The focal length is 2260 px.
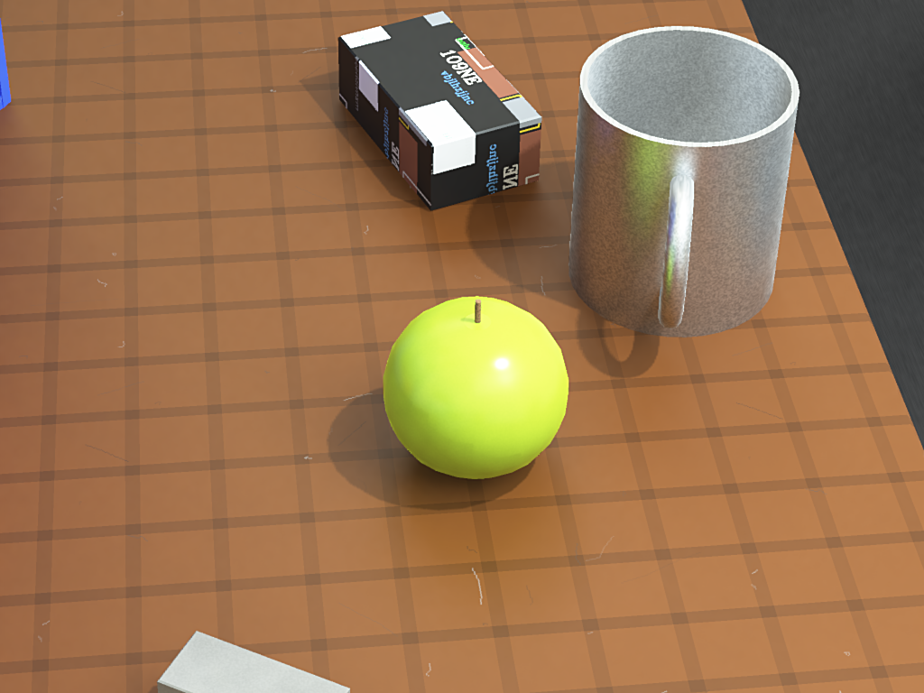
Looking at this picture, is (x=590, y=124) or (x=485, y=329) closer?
(x=485, y=329)

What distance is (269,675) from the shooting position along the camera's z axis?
0.787 metres

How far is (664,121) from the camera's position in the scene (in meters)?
1.011

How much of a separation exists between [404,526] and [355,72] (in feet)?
0.926

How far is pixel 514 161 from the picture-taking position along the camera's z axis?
104.9 cm

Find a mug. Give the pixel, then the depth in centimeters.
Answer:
(677, 200), 90.8 centimeters

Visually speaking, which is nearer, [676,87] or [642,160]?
[642,160]

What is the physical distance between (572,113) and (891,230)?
1.375 meters

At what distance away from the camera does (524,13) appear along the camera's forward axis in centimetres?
117.9

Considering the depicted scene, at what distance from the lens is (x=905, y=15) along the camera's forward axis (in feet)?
9.054

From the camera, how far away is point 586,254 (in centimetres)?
97.9

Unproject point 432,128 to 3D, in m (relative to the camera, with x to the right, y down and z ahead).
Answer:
(-0.013, -0.099, 1.030)

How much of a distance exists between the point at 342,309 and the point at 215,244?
0.075 m

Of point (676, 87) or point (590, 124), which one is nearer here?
point (590, 124)

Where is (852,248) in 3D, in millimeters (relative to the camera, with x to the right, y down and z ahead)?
(413, -104, 2396)

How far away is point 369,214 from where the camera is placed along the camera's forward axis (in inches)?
41.00

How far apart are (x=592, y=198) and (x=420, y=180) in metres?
0.115

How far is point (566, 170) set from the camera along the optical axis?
1.071m
